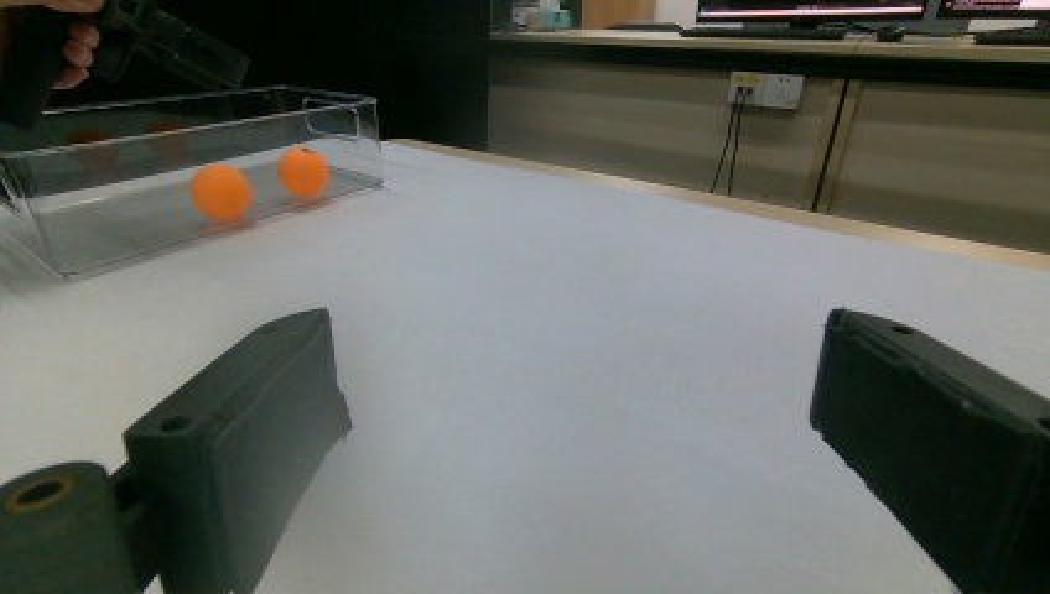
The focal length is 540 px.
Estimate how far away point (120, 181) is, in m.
0.330
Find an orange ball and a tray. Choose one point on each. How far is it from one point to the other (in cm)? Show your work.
Orange ball: at (221, 189), depth ≈ 37.7 cm
Tray: at (100, 169), depth ≈ 32.0 cm
Gap in the image plane ≈ 4.1 cm
Depth gap = 37.7 - 32.0 = 5.7 cm
Total distance = sqrt(gap in the image plane^2 + depth gap^2) = sqrt(4.1^2 + 5.7^2) = 7.0 cm
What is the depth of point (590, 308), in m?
0.297
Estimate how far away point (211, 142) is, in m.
0.363
